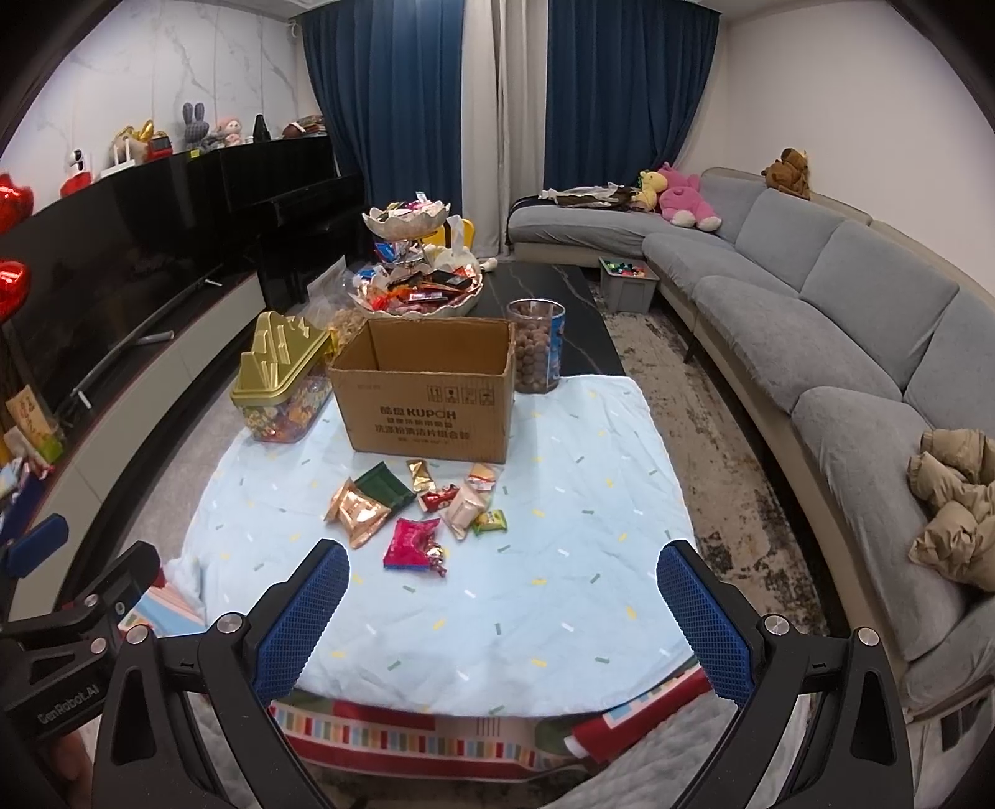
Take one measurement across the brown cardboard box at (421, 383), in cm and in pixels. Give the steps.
Actual size ≈ 20.6 cm
Opposite edges: (417, 457), (426, 321)
Apparent size = √((426 - 417)² + (457 - 321)²) = 136 px
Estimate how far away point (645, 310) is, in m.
1.831
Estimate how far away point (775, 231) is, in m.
1.405
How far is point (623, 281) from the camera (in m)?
1.741
